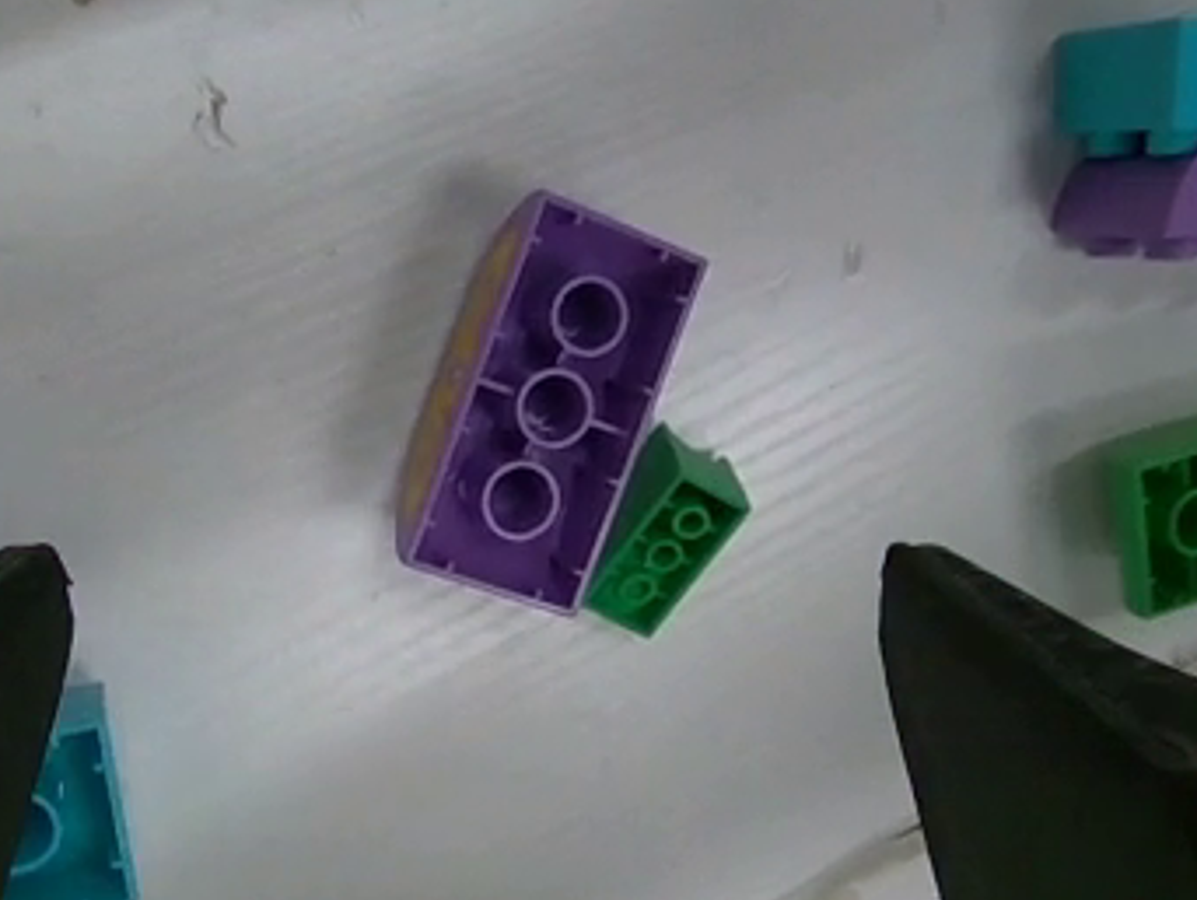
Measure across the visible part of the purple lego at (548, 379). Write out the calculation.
Actual size ~ 6.4 cm
Edges: (472, 584), (608, 220)
Apparent size = sqrt((608 - 472)**2 + (584 - 220)**2) = 389 px
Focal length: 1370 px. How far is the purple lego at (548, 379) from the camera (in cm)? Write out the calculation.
Depth = focal length * actual size / apparent size = 1370 * 6.4 / 389 = 22.5 cm
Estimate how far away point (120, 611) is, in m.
0.228
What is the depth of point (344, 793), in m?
0.244
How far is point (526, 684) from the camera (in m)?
0.252
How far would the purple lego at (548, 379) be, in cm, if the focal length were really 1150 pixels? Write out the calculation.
Depth = focal length * actual size / apparent size = 1150 * 6.4 / 389 = 18.9 cm
